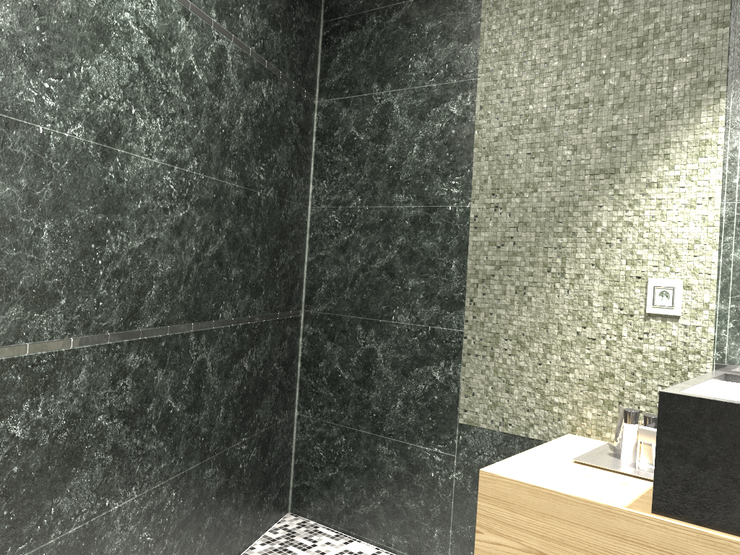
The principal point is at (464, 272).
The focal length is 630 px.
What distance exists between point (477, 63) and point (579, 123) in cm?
60

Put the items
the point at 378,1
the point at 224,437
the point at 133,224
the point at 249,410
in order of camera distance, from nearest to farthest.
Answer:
the point at 133,224 → the point at 224,437 → the point at 249,410 → the point at 378,1

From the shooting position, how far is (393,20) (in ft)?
10.1

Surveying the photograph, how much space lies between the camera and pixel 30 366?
161 cm

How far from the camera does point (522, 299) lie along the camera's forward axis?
8.56 feet

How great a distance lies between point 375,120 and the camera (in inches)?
123

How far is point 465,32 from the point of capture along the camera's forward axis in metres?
2.83

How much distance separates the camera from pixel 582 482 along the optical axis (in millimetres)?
1881

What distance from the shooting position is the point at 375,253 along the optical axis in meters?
3.08

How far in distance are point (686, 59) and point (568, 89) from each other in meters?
0.46

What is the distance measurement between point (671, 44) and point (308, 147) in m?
1.87

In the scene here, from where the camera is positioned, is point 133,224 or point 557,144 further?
point 557,144

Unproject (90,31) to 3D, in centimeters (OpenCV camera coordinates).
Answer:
(-103, -66, 174)

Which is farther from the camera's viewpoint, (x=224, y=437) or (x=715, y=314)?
(x=224, y=437)

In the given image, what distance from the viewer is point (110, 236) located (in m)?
1.86

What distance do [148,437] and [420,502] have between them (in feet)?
4.09

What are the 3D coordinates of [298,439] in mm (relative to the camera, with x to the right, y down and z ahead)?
(-882, 883, 3338)

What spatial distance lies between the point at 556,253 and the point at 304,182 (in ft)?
4.80

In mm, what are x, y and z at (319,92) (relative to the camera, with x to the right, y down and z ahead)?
(-772, -959, 3351)

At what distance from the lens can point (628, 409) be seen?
215 centimetres

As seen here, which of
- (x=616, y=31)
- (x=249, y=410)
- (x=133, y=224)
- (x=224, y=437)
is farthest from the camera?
(x=249, y=410)

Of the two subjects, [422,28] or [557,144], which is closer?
[557,144]

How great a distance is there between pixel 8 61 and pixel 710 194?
2072 mm
